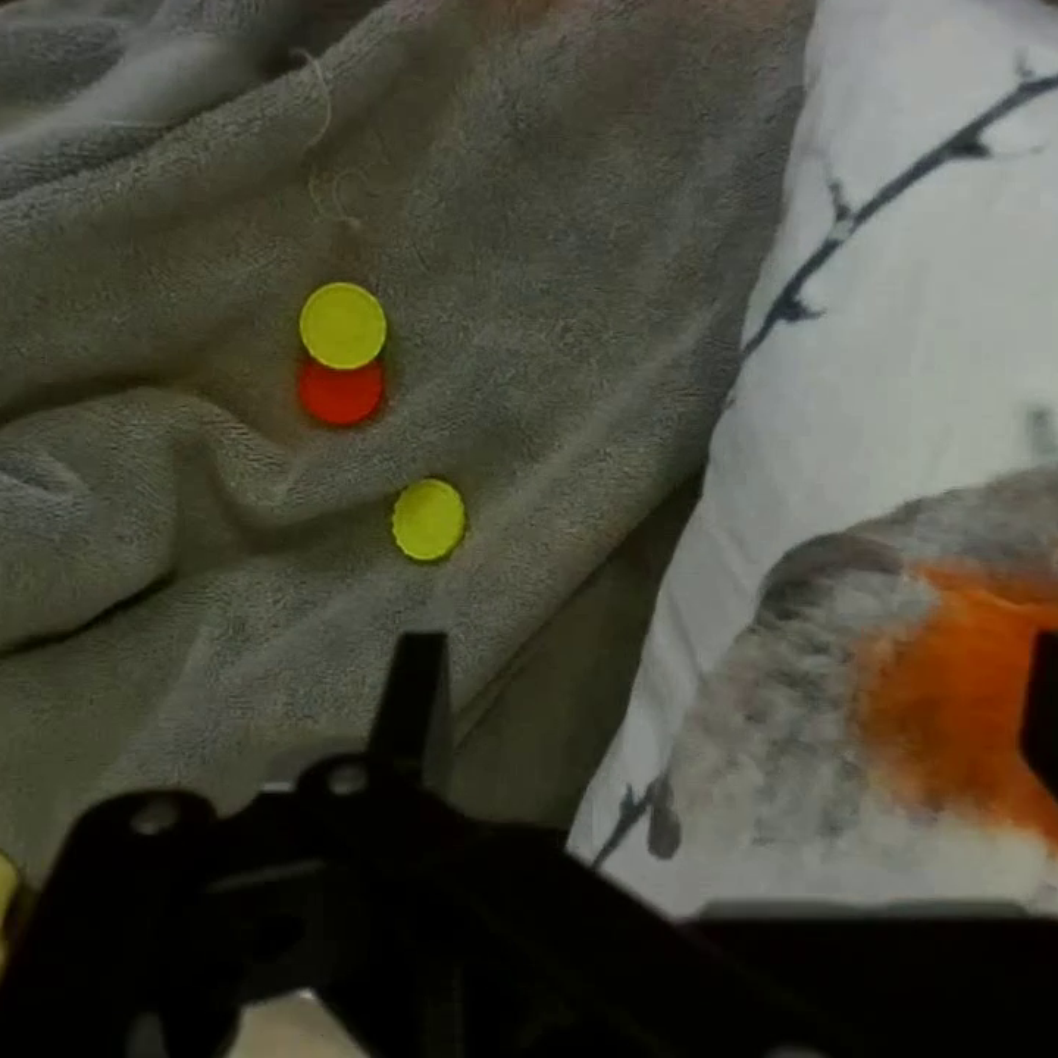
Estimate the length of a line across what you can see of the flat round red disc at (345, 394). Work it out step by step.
Physical size: about 3.3 cm
Edge pixels: (297, 395), (382, 394)
Apparent size = sqrt((382 - 297)^2 + (395 - 394)^2) = 85 px
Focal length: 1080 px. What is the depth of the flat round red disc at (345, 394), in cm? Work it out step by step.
Depth = focal length * physical size / apparent size = 1080 * 3.3 / 85 = 41.9 cm
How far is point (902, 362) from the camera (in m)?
0.255
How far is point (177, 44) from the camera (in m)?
0.364
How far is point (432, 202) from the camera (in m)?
0.387
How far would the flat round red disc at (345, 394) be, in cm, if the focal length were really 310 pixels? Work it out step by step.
Depth = focal length * physical size / apparent size = 310 * 3.3 / 85 = 12.0 cm
